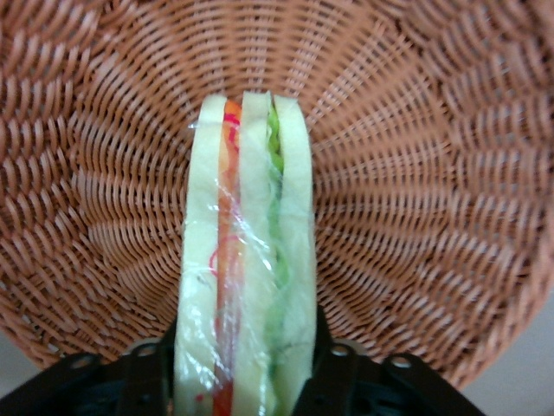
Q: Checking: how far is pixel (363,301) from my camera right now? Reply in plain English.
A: 20.9 cm.
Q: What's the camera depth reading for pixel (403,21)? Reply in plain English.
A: 16.1 cm.
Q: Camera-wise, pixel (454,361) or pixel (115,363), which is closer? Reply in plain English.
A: Looks like pixel (115,363).
